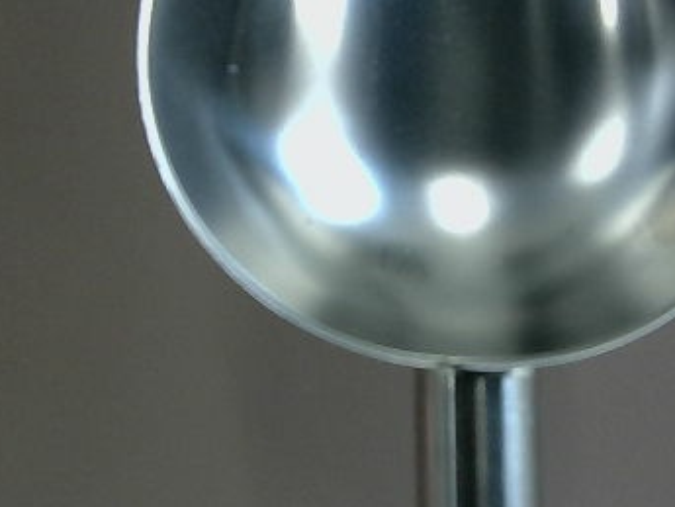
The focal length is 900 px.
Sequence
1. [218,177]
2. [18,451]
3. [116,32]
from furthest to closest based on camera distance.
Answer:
1. [18,451]
2. [116,32]
3. [218,177]

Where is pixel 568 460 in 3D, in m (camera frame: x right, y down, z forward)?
(0.066, 0.059, 0.258)

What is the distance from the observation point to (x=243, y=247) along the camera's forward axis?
0.13 meters

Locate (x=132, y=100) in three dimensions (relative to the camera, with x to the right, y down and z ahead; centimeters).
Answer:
(-5.6, -4.2, 24.9)

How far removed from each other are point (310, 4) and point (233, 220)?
0.126 ft

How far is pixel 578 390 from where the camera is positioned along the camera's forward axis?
25.4 cm

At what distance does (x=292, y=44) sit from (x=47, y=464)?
0.17 meters

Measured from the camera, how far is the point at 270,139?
139mm

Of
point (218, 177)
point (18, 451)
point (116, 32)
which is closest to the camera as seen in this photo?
point (218, 177)

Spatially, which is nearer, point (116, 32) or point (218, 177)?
point (218, 177)

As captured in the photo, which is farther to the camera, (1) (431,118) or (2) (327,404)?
(2) (327,404)

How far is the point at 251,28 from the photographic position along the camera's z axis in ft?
0.46

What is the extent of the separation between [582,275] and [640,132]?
27 mm

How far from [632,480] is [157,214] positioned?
154 mm

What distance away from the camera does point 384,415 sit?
0.849 ft

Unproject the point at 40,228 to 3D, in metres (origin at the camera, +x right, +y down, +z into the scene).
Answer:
(-0.082, -0.007, 0.256)

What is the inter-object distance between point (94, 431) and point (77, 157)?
0.08 metres

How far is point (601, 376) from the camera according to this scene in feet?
0.83

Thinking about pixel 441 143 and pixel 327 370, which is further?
pixel 327 370

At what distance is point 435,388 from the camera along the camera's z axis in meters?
0.12

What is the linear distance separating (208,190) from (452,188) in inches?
1.46

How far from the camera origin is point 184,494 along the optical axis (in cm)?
26.5

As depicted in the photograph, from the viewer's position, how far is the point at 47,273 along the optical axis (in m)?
0.26
